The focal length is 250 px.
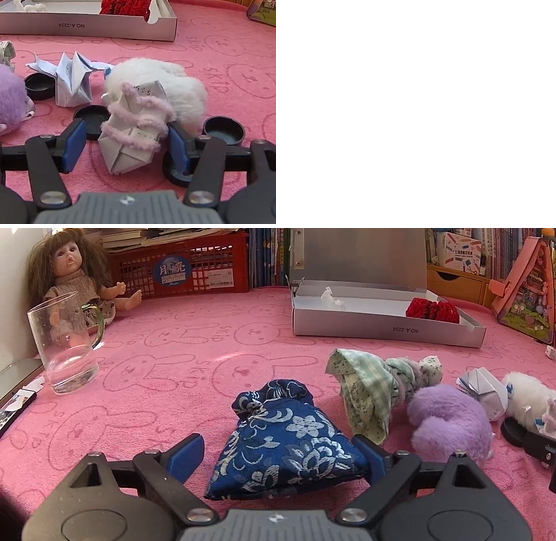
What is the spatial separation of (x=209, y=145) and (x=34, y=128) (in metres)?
0.137

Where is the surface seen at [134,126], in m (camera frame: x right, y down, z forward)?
(-0.002, 0.009, 0.151)

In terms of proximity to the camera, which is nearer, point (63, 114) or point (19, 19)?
point (63, 114)

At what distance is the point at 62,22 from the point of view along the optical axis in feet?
1.054

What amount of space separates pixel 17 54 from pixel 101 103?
14.7 cm

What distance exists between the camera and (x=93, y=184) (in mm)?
150

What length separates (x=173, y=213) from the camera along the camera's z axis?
57 millimetres

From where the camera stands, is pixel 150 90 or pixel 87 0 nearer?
pixel 150 90

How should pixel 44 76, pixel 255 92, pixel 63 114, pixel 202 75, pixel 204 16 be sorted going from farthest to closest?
1. pixel 204 16
2. pixel 202 75
3. pixel 255 92
4. pixel 44 76
5. pixel 63 114

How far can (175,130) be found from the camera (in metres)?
0.124

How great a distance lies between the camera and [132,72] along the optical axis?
7.14 inches

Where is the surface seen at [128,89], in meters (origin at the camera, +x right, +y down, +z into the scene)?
(-0.006, -0.014, 0.154)

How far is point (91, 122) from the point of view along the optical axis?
0.189 metres

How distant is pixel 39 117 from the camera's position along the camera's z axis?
0.193 metres

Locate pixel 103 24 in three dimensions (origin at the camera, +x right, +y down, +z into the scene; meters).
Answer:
(-0.046, -0.117, 0.324)

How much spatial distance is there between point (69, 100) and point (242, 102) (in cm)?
15.9

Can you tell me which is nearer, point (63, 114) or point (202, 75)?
point (63, 114)

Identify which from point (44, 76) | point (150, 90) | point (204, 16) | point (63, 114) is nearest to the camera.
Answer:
point (150, 90)

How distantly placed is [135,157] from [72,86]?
0.262 feet

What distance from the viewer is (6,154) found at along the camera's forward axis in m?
0.087

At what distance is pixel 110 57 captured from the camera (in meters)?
0.289

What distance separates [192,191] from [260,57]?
0.319 metres

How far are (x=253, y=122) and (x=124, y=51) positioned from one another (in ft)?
0.581
